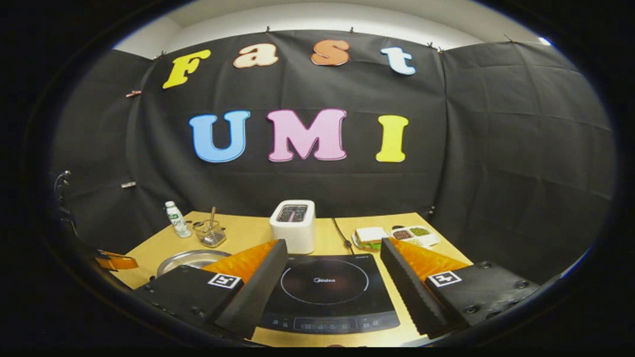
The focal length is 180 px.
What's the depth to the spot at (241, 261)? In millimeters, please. About 99 millimeters from the camera.
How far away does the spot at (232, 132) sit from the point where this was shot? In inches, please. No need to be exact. 30 inches from the camera.
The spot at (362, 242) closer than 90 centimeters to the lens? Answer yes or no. Yes
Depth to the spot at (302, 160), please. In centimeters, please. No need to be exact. Roughly 80 centimeters.
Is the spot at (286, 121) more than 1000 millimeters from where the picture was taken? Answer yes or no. No
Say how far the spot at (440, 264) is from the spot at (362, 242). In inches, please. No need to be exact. About 19 inches, straight-line.
